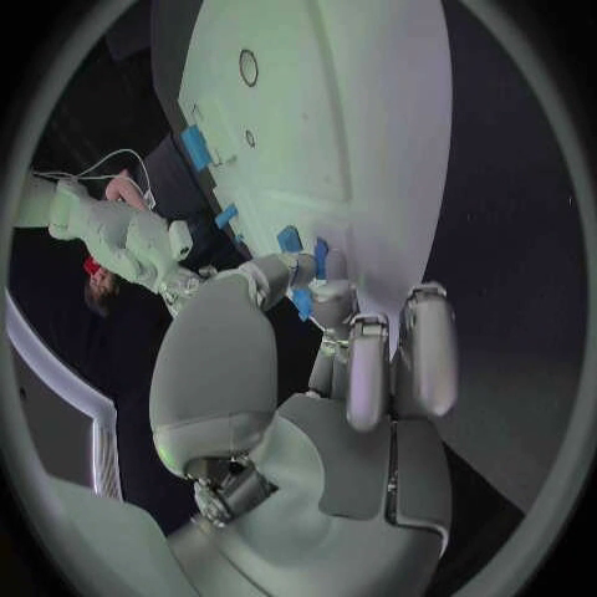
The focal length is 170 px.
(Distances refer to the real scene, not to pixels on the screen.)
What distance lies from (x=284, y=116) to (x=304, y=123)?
0.017m

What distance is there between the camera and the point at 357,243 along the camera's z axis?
11.7cm

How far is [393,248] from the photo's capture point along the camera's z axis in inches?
3.79

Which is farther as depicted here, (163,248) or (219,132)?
(163,248)

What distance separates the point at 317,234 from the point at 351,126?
0.080m

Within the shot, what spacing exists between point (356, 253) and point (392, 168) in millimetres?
61

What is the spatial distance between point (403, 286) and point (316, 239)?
7.9 cm

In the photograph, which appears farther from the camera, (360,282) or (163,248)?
(163,248)

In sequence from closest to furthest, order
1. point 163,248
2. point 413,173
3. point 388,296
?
1. point 413,173
2. point 388,296
3. point 163,248

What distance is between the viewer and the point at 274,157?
0.373 feet

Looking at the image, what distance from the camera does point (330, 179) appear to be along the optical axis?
3.62 inches

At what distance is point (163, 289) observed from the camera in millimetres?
242

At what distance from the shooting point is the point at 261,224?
21.5 cm

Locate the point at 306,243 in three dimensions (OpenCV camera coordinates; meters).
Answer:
(0.006, -0.044, 0.161)

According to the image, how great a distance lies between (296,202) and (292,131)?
53 millimetres

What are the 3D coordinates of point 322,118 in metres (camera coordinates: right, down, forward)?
(0.012, -0.075, 0.068)

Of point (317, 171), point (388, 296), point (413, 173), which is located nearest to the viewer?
point (413, 173)

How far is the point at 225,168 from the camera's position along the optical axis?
19.8 cm

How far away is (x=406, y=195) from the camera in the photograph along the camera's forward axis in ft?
0.233

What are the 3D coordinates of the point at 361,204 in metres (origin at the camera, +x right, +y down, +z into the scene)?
(0.038, -0.048, 0.096)

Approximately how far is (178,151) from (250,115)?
2.144 feet

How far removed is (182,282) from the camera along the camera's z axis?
239 mm
